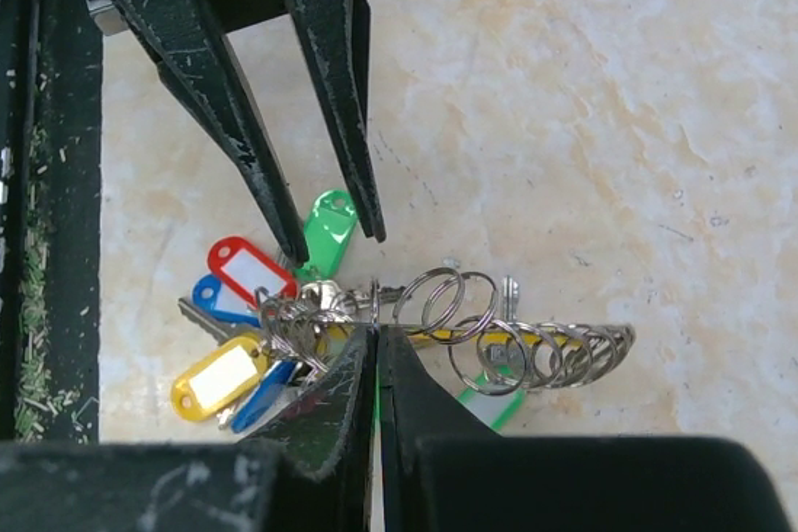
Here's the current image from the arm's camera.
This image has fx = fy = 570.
(1) If the image were rotated by two quarter turns, would the yellow tag at (233, 369) sit on the left or right?
Solution: right
(2) Nudging the red-tagged key at (243, 268) sideways with fingers on its left side in the camera's view: toward the gripper or away from the gripper?
Solution: toward the gripper
(3) A scanner reads this picture one horizontal line at a time, beginning with the bottom line. Which of the yellow tag at (233, 369) or the red-tagged key at (243, 268) does it reach first?
Solution: the yellow tag
